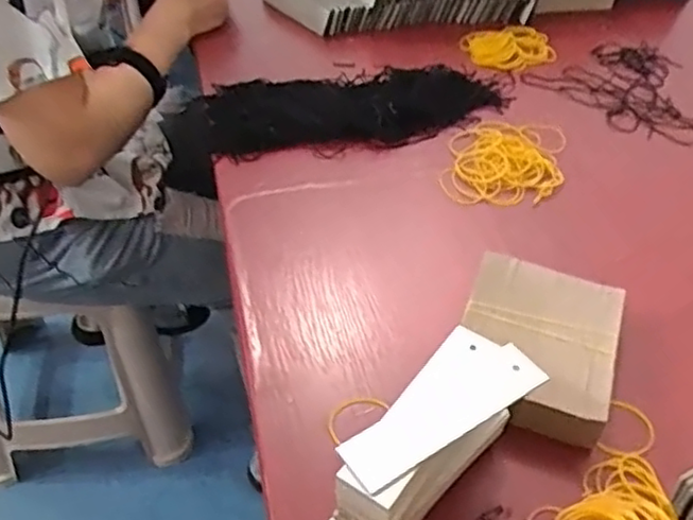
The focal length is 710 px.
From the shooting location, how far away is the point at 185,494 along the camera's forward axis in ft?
4.12

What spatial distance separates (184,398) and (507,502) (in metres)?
0.98

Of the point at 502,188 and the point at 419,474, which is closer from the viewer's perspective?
the point at 419,474

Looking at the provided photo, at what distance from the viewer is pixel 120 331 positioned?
1255mm

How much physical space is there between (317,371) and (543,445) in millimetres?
158

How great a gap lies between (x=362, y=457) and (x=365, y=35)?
0.62 m

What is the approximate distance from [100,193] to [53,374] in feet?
2.42

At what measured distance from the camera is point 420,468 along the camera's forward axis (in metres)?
0.36

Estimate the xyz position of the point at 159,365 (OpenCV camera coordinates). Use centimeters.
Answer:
(-36.4, 20.6, 138.8)

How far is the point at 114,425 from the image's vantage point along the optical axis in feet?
4.05

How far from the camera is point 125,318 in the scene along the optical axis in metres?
1.28

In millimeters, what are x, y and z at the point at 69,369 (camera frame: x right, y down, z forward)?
(-571, 226, 1468)

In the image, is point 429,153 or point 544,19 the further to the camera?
point 544,19

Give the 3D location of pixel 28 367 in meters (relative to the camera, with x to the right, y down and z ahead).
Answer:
(-0.692, 0.234, 1.549)

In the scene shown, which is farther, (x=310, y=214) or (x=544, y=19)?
(x=544, y=19)

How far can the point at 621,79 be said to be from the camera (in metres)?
0.80

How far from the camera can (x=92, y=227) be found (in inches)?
35.45

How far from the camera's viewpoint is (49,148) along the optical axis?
75.7cm

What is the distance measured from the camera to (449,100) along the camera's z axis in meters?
0.73

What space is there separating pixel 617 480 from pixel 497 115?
40.6 centimetres

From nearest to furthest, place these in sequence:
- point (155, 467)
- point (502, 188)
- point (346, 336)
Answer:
point (346, 336)
point (502, 188)
point (155, 467)

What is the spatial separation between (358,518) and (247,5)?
0.72 meters

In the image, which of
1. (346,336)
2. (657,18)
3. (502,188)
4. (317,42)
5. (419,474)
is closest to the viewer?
(419,474)
